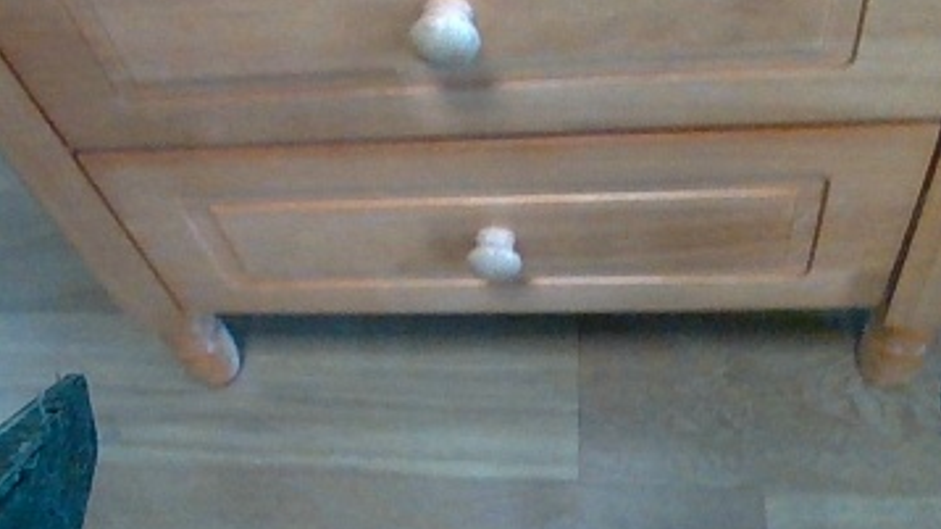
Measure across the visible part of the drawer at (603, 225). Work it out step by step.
Actual size ~ 36.9 cm
Edge pixels: (140, 242), (910, 214)
Size in the image = sqrt((910 - 140)**2 + (242 - 214)**2) = 771 px
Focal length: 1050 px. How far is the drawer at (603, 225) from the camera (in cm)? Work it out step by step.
Depth = focal length * actual size / size in the image = 1050 * 36.9 / 771 = 50.3 cm
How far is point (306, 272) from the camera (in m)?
0.549
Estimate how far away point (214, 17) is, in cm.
39.5
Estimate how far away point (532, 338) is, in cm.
66.9
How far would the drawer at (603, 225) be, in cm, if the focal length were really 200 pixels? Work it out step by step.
Depth = focal length * actual size / size in the image = 200 * 36.9 / 771 = 9.6 cm
